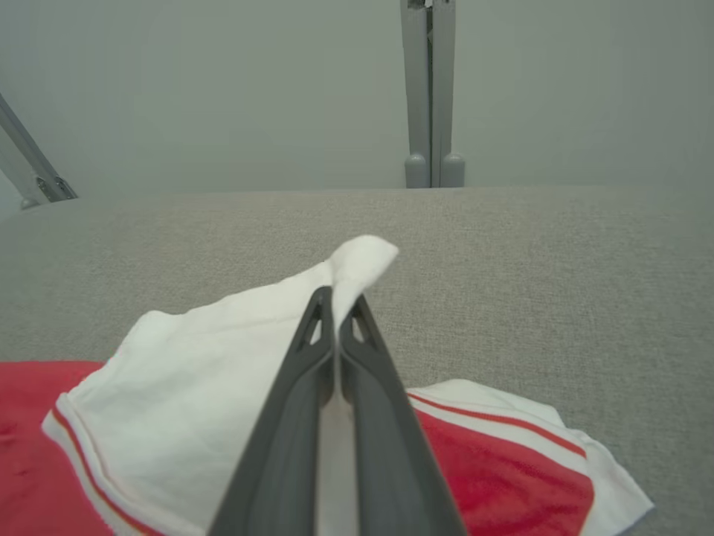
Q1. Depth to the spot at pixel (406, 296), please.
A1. About 24.9 cm from the camera.

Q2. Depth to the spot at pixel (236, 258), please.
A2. About 30.6 cm from the camera.

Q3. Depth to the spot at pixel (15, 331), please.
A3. About 27.7 cm from the camera.

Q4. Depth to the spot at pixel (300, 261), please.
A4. About 29.0 cm from the camera.

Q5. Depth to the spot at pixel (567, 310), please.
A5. About 22.7 cm from the camera.

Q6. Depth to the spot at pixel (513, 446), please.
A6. About 14.4 cm from the camera.

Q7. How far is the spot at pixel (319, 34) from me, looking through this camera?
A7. Roughly 58.4 cm.

